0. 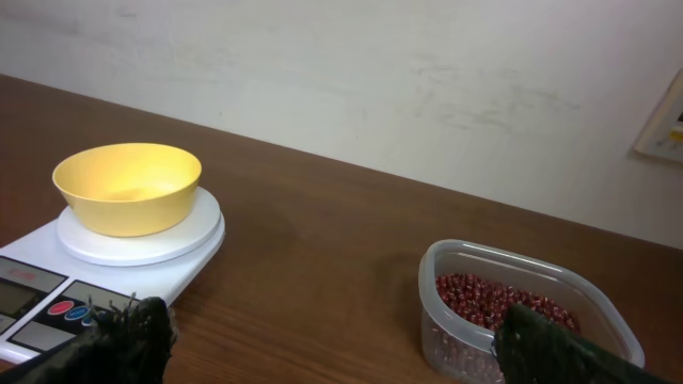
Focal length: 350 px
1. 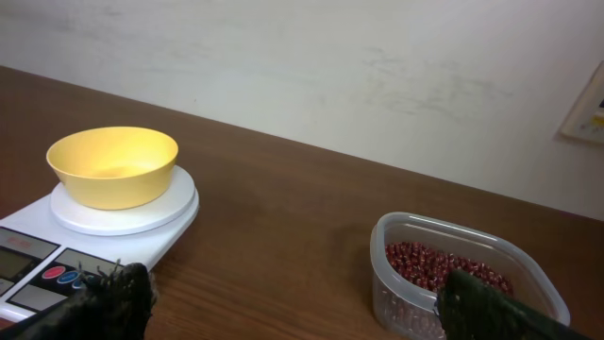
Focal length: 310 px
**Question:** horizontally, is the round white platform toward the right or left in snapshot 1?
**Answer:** Left

